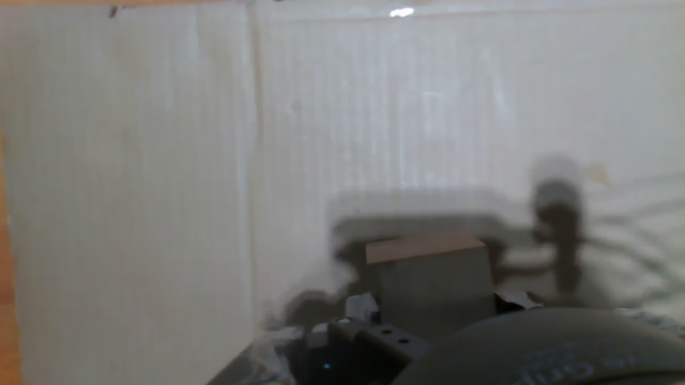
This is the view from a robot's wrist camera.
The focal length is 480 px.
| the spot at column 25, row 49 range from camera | 285 millimeters |
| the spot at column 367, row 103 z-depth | 279 millimeters |
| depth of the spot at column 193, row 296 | 290 millimeters |
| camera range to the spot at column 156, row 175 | 287 millimeters |
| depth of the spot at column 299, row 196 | 284 millimeters |
